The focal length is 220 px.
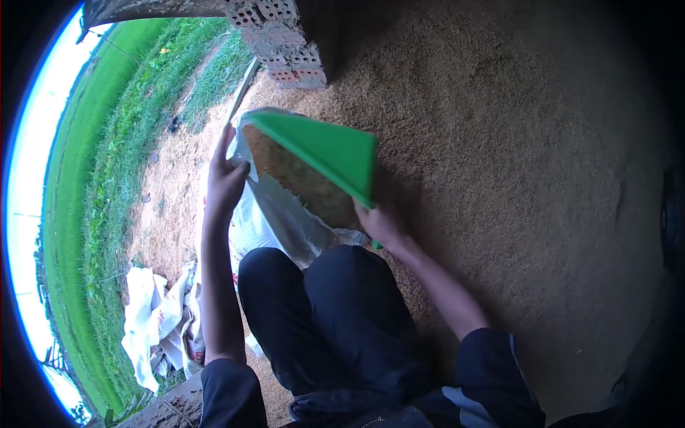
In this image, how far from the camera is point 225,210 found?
299 mm

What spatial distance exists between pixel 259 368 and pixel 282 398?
0.14m

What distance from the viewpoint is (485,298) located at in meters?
0.57

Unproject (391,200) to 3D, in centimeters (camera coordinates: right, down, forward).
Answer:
(14.2, -5.7, 64.4)

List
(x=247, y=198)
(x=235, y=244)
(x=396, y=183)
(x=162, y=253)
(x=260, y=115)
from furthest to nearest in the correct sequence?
1. (x=162, y=253)
2. (x=396, y=183)
3. (x=235, y=244)
4. (x=247, y=198)
5. (x=260, y=115)

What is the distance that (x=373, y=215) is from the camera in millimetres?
447

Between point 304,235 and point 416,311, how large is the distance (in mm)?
407

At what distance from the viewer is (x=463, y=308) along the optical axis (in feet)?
1.16

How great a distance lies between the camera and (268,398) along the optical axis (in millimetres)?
567

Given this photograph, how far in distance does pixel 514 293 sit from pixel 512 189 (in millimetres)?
345

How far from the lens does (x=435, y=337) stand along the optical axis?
534 millimetres

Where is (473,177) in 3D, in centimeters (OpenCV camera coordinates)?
(42.2, -13.5, 61.1)

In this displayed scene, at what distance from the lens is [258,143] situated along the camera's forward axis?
43.9cm

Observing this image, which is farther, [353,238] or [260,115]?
[353,238]

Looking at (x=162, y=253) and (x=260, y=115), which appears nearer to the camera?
(x=260, y=115)

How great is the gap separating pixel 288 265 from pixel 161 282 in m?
1.30

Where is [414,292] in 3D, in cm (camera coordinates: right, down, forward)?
(21.1, 21.9, 60.6)

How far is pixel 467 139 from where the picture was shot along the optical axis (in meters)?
0.58

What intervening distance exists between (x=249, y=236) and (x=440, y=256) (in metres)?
0.55

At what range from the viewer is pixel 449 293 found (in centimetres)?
37.6

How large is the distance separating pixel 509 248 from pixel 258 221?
0.75m

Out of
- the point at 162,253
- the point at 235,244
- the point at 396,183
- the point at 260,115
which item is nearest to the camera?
the point at 260,115
